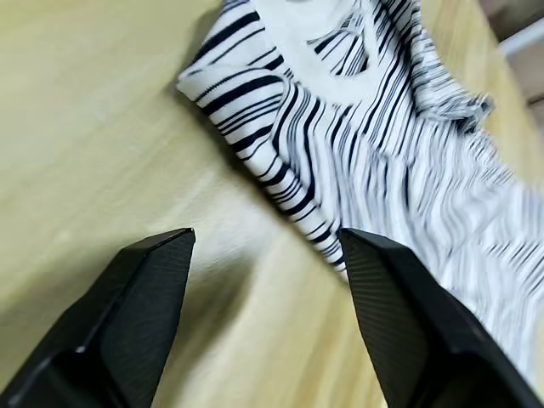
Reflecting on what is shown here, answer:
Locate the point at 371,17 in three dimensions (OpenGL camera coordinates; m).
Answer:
(0.079, 0.159, -0.203)

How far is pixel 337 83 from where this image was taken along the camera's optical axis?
6.00 inches

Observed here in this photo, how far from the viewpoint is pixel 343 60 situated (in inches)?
6.32

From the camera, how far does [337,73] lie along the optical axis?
0.506 feet

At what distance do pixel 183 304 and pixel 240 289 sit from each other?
0.94 inches

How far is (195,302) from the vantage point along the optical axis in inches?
3.72

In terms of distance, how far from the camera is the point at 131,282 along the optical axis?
6.0 cm

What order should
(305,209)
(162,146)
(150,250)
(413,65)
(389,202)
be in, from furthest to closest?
(413,65) > (389,202) > (305,209) > (162,146) > (150,250)

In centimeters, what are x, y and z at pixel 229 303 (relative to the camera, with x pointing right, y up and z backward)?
(-1.7, -3.4, -10.3)

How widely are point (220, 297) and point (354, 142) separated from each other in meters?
0.116

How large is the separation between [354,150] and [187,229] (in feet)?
0.354

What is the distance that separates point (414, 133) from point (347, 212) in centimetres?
11.8

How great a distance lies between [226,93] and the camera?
0.332 ft

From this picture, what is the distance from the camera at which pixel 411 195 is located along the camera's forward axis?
17.6 cm

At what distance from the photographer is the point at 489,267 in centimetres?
21.8

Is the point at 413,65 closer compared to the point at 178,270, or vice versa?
the point at 178,270

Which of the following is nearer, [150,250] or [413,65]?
[150,250]

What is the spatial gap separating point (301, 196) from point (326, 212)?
18mm

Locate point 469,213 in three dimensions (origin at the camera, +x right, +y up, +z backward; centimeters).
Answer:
(16.9, 0.5, -22.1)

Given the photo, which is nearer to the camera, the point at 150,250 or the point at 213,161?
the point at 150,250

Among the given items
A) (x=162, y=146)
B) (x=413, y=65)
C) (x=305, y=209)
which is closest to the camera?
(x=162, y=146)

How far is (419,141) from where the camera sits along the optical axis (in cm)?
20.4

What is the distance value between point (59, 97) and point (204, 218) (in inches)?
2.24
